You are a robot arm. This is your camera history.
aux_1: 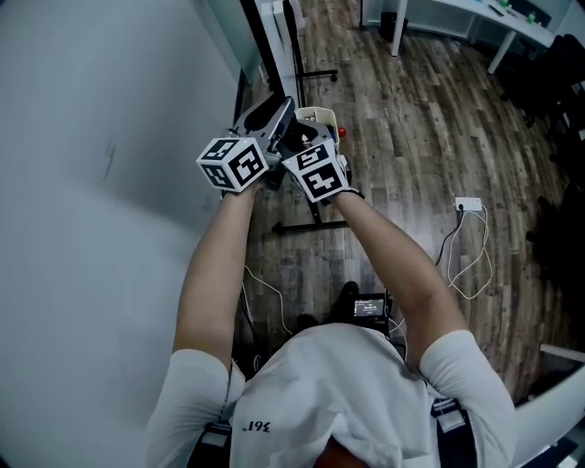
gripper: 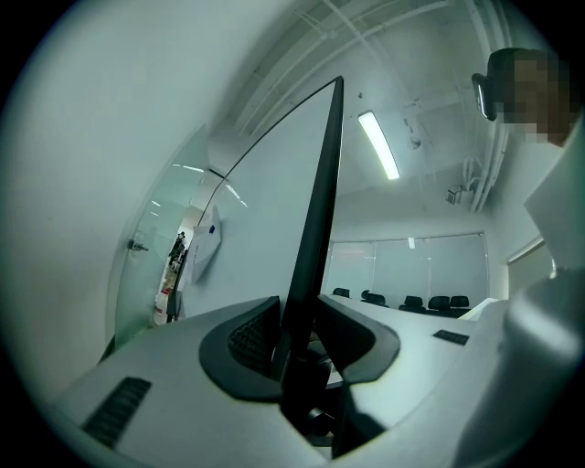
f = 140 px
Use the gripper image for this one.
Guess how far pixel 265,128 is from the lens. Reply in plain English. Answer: It's 1.9 metres away.
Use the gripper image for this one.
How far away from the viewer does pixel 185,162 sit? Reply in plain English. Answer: Looks like 1.1 metres.
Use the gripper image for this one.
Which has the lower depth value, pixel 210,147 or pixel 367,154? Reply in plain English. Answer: Closer: pixel 210,147
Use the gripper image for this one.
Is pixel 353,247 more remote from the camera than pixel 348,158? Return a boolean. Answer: True
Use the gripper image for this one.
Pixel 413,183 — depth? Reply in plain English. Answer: Close to 2.1 metres.
